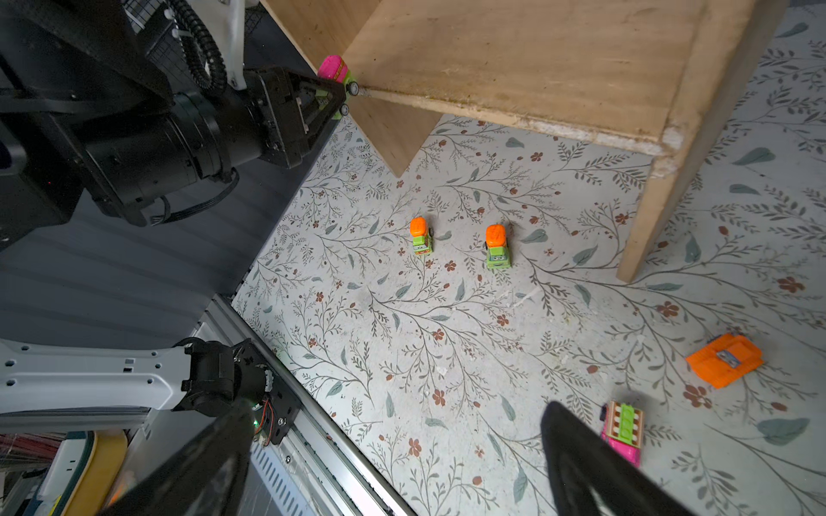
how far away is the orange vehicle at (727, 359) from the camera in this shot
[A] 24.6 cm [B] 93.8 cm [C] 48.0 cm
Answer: [A]
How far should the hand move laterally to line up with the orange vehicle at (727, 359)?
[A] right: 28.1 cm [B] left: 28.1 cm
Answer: [A]
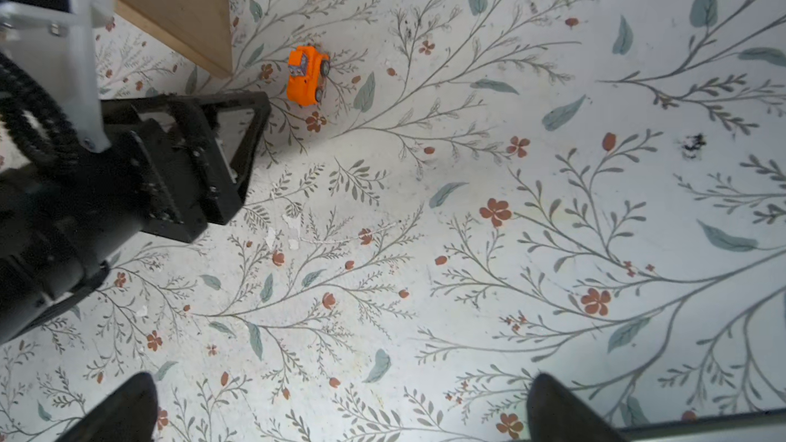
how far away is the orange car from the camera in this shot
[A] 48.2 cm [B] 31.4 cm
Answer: [B]
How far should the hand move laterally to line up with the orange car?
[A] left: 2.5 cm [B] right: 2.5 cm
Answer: [A]
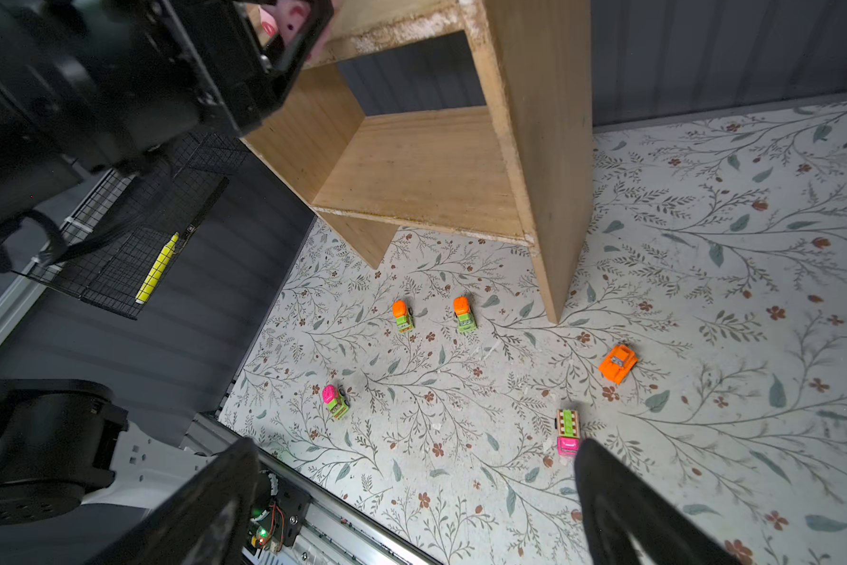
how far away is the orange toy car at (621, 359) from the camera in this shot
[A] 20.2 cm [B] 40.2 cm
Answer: [B]
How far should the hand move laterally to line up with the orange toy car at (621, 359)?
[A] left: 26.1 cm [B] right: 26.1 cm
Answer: [B]
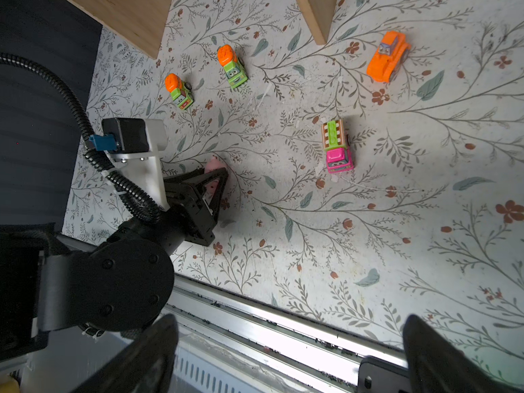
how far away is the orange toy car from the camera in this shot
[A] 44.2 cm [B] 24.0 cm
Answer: [B]
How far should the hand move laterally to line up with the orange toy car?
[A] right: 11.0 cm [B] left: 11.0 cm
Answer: [A]
